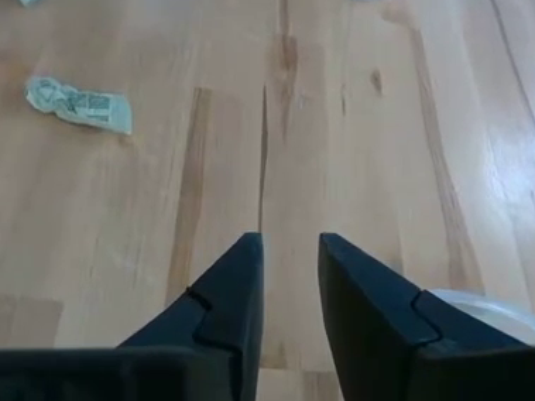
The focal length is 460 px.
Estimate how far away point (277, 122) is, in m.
0.28
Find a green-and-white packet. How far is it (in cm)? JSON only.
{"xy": [92, 109], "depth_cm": 23.9}
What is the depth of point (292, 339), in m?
0.22
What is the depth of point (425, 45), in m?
0.36
